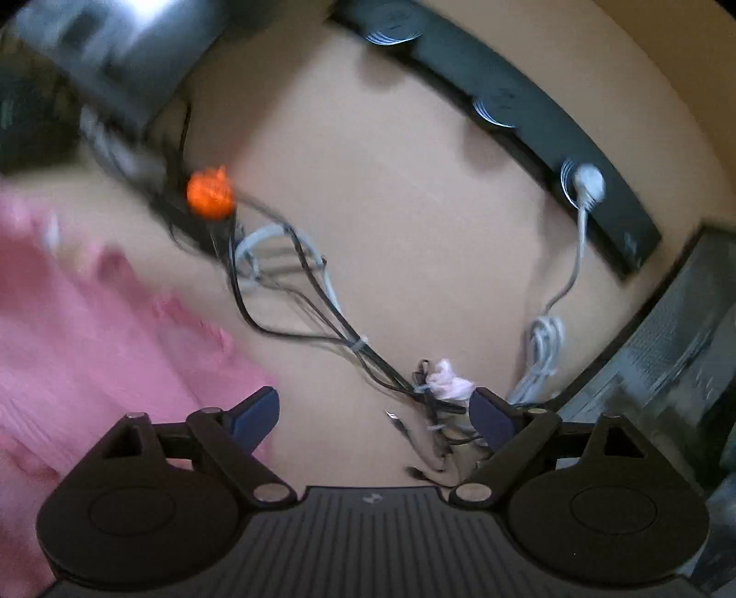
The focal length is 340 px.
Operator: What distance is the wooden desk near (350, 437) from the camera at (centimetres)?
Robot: 30.8 cm.
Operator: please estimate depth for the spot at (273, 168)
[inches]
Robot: 14.2 in.
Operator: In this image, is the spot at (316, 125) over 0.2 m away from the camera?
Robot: Yes.
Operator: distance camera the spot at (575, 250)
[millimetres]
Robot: 342 mm.
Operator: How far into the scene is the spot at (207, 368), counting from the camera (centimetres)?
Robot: 25.4 cm.
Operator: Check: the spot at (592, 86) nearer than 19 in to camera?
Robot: Yes.
